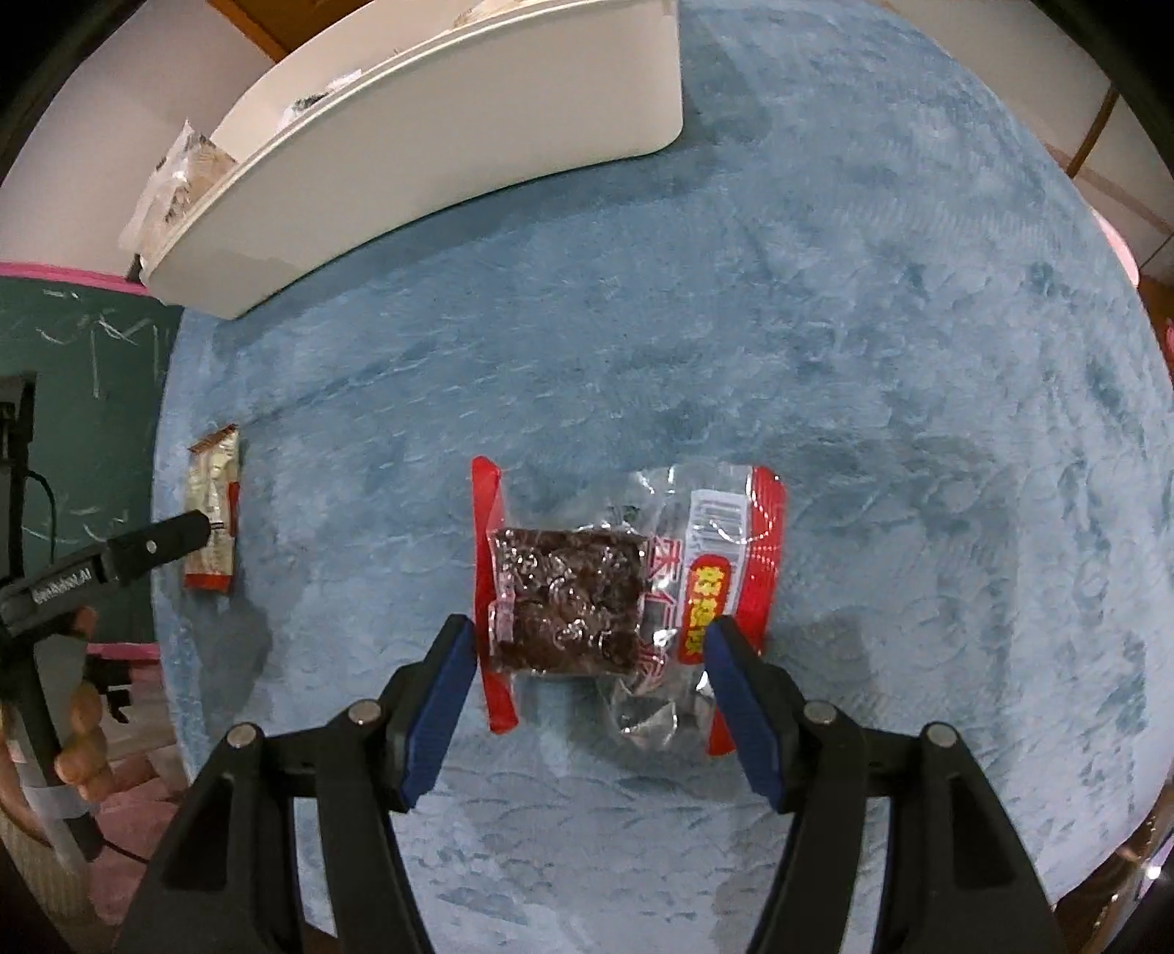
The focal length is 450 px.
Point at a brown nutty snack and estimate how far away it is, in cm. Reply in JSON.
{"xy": [569, 588], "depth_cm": 11.9}
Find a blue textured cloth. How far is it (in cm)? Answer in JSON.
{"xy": [858, 286], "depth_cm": 11.9}
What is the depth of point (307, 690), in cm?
15.6
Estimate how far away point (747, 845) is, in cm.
10.8
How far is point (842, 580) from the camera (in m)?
0.112
